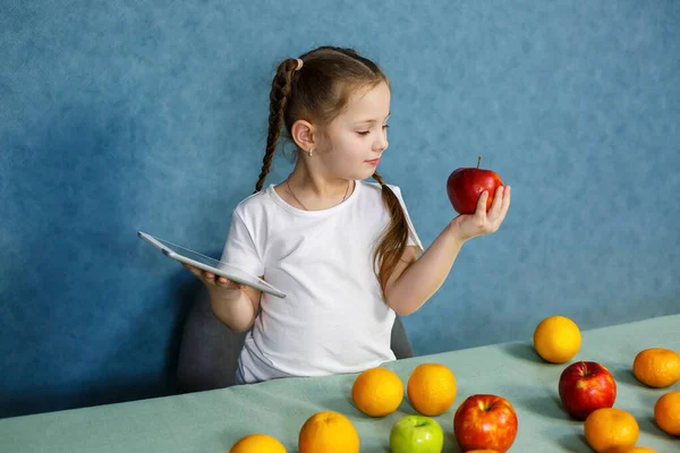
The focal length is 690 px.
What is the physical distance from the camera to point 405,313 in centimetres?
149

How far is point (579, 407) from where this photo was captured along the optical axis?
1.04m

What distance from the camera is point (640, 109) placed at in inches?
94.8

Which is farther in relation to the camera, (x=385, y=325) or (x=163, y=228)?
(x=163, y=228)

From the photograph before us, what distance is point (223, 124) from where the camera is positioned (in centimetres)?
184

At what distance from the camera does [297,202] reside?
59.7 inches

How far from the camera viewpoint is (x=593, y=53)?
7.53ft

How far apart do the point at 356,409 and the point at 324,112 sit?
2.04 feet

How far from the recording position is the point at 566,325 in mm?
1235

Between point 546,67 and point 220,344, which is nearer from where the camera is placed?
point 220,344

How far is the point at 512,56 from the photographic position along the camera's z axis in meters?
2.17

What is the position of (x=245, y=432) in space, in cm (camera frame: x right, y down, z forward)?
(-14, 30, 103)

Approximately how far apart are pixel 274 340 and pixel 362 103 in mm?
537

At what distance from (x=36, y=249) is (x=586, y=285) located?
5.95 ft

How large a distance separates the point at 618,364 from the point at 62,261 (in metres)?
1.32

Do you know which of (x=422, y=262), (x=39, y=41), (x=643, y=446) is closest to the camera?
(x=643, y=446)

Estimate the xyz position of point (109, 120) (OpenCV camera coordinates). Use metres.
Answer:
(-0.58, -0.26, 1.73)

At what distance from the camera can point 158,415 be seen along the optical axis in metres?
1.07

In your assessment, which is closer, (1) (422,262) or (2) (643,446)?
(2) (643,446)

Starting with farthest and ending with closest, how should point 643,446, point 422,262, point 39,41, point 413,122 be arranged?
1. point 413,122
2. point 39,41
3. point 422,262
4. point 643,446

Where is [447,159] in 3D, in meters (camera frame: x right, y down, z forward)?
(0.33, -0.21, 2.13)

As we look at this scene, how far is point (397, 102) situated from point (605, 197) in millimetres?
897

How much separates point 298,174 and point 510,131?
0.94 meters
